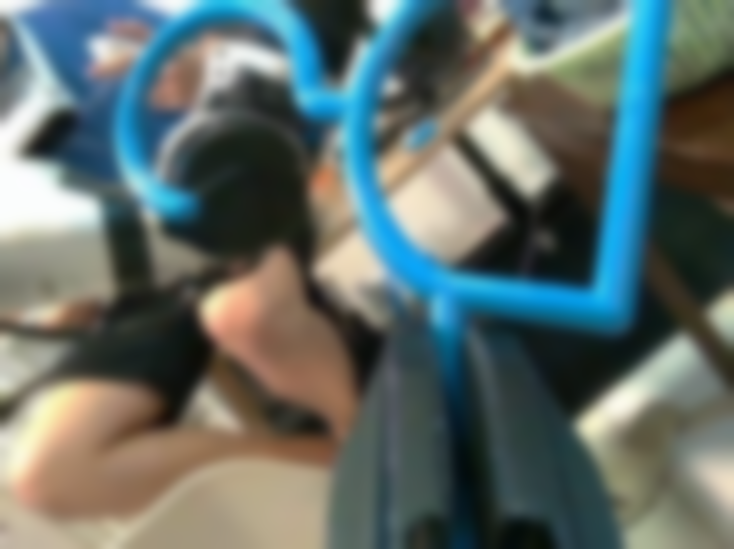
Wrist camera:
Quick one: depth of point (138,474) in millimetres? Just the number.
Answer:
879
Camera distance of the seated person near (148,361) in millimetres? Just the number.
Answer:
923
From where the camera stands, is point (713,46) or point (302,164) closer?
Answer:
point (302,164)
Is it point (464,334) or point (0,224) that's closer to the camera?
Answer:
point (464,334)
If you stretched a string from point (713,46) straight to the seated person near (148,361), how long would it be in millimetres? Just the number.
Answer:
830
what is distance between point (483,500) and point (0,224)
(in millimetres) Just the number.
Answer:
257
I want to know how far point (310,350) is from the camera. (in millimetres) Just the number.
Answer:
869
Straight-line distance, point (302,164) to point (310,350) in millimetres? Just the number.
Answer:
606
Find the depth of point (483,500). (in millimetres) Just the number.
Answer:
73
